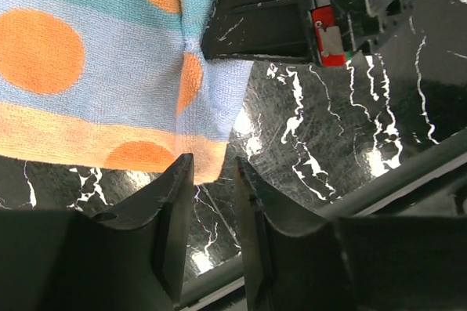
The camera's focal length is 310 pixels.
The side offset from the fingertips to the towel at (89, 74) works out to 6.8 cm to the left.
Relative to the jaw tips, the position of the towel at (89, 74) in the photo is higher.
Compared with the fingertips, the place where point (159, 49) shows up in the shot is higher.
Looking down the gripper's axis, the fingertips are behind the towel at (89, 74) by 4.6 cm.
